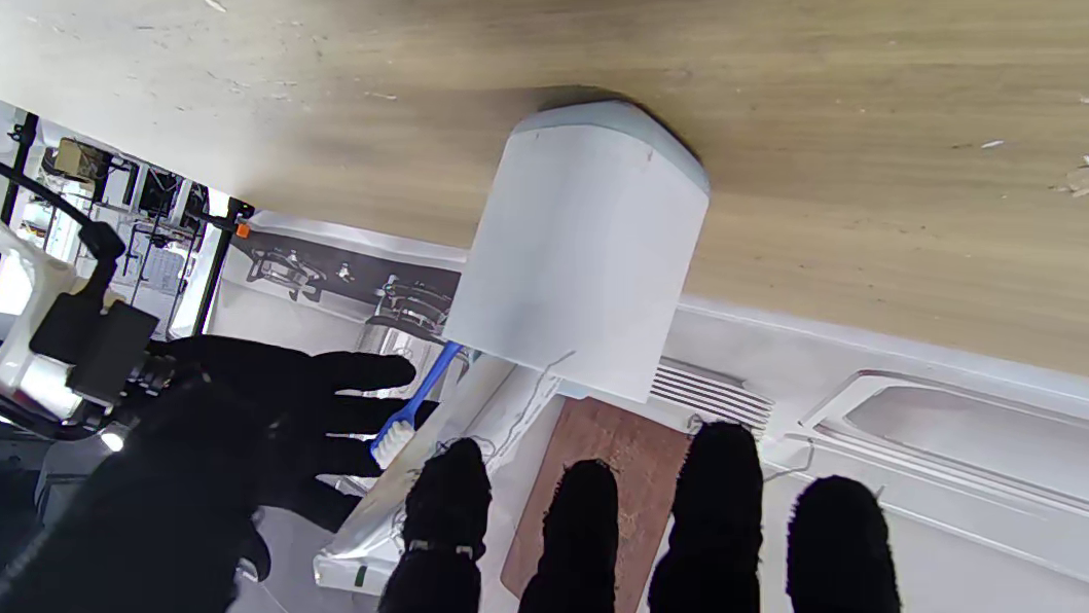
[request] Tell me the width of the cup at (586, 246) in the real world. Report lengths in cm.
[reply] I'd estimate 9.4 centimetres.
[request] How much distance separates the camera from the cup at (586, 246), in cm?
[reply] I'd say 22.4 centimetres.
